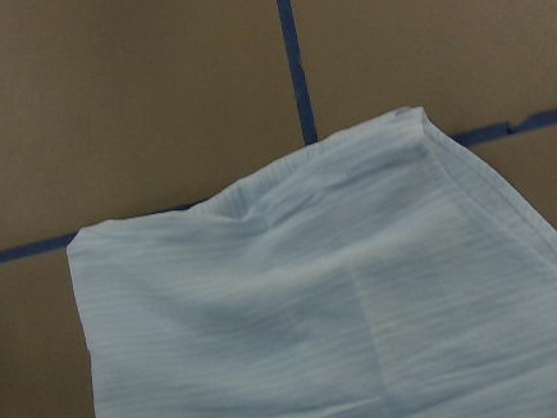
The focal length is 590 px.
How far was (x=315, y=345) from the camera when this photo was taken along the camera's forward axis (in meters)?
0.371

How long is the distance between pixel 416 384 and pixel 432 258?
74 millimetres

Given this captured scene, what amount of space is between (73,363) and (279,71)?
25.6 cm

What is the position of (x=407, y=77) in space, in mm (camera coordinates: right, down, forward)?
(85, -87, 388)

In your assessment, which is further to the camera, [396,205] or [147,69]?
[147,69]

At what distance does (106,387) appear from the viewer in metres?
0.413

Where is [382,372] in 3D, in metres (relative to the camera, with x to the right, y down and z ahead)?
(0.062, 0.097, 0.349)

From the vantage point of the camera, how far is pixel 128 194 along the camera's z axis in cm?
44.3

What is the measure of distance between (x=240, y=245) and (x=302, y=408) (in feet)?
0.370

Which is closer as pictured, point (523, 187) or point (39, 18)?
point (523, 187)

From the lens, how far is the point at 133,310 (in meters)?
0.415

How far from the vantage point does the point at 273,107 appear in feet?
1.369

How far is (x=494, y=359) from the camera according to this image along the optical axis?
13.02 inches

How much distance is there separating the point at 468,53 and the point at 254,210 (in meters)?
0.173

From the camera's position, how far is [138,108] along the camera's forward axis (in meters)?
0.455

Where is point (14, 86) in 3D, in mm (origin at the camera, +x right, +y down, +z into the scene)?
(-219, -102, 502)

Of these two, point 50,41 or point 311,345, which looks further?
point 50,41

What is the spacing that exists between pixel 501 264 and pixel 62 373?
12.30 inches

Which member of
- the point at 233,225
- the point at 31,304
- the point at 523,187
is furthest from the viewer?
the point at 31,304

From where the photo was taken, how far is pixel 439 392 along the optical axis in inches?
13.12

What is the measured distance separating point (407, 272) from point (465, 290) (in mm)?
35

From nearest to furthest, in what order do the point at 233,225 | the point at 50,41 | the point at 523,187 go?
the point at 523,187 → the point at 233,225 → the point at 50,41

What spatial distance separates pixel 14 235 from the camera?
0.471 metres
